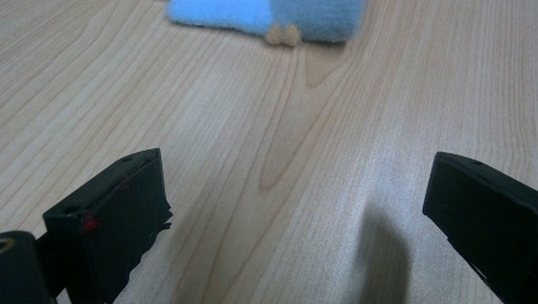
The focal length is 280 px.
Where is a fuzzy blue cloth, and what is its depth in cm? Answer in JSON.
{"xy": [325, 19], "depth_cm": 13.7}
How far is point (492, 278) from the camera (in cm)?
6.7
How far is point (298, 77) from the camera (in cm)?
13.9
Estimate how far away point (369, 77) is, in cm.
14.1
